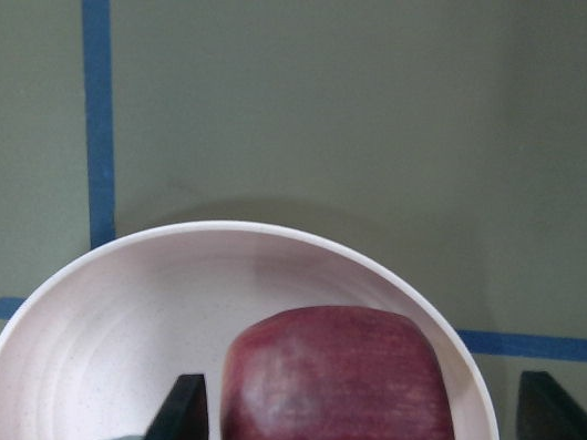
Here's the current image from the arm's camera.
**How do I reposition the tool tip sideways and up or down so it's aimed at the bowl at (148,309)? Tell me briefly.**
81mm left and 12mm up in the gripper's own frame.

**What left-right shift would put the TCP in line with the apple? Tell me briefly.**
Roughly 7mm left for the apple.

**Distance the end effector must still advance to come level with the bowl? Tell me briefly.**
That'd be 44mm.

